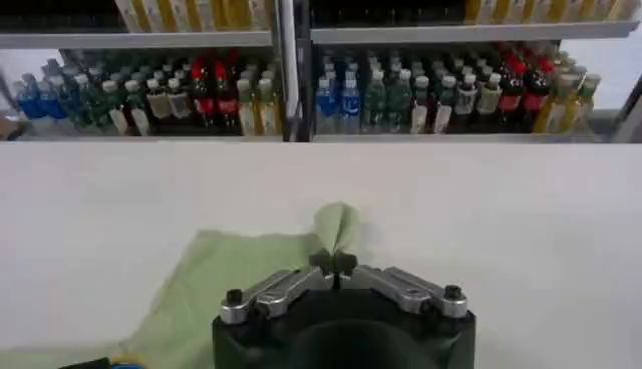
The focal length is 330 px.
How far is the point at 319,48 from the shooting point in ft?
3.780

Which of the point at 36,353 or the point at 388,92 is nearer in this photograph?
the point at 36,353

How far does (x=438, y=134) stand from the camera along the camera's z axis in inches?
42.84

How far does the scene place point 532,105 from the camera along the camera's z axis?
1.029 m

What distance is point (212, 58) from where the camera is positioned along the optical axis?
1.108 metres

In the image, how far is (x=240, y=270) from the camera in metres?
0.227

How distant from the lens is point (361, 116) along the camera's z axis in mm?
1089

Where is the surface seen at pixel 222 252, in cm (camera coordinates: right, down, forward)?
(-7.4, 4.4, 23.8)

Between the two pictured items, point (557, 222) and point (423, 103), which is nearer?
point (557, 222)

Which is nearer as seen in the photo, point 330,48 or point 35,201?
point 35,201

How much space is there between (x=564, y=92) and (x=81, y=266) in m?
1.239

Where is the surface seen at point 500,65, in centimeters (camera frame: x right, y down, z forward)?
(56.4, -40.5, 106.2)

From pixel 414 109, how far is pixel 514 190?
2.696 ft

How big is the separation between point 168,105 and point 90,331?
3.347 ft

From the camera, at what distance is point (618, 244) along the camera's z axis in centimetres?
23.6

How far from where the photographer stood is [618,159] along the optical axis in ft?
1.033

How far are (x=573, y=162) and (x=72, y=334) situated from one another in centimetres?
41.5
